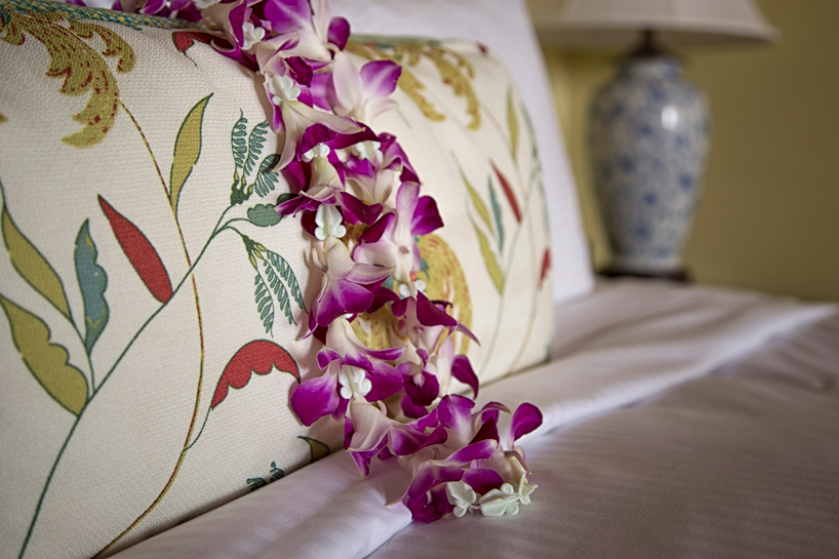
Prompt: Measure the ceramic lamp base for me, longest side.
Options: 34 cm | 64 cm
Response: 34 cm

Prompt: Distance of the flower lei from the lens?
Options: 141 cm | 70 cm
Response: 70 cm

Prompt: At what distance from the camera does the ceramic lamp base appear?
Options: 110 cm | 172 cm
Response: 172 cm

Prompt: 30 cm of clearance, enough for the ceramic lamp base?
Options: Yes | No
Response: Yes

